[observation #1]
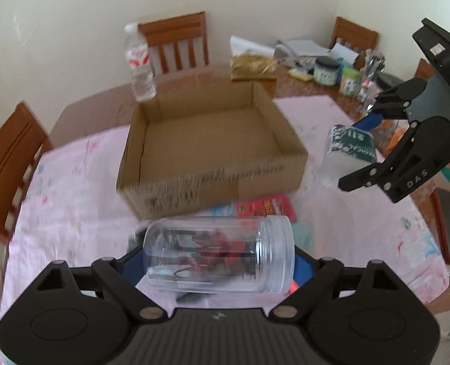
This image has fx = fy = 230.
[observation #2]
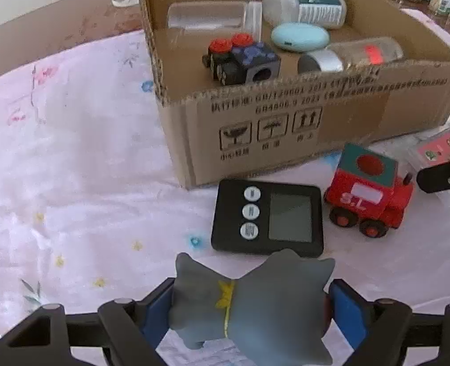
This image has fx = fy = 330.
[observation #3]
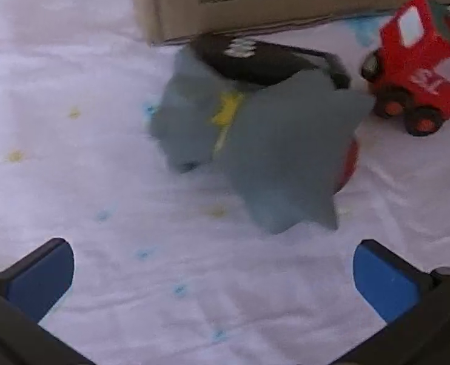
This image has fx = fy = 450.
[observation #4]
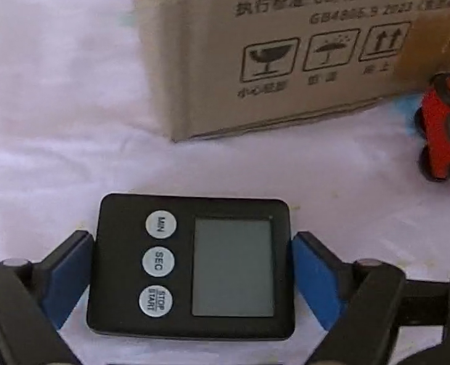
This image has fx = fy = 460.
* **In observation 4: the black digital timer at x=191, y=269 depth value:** 14.9 centimeters.
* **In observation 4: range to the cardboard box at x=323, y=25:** 14.2 centimeters.
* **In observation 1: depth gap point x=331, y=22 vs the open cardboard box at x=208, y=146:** 79.7 centimeters.
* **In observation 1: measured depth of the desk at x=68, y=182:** 37.5 centimeters.
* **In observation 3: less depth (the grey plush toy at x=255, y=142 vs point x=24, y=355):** Point x=24, y=355.
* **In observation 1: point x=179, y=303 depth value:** 23.9 centimeters.
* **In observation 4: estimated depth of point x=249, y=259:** 15.2 centimeters.
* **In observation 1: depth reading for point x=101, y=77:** 114.6 centimeters.
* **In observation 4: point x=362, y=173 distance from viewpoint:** 18.3 centimeters.
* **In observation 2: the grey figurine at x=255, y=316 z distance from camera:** 12.0 centimeters.
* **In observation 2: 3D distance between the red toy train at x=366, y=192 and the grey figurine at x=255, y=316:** 9.8 centimeters.
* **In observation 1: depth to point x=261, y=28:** 118.4 centimeters.
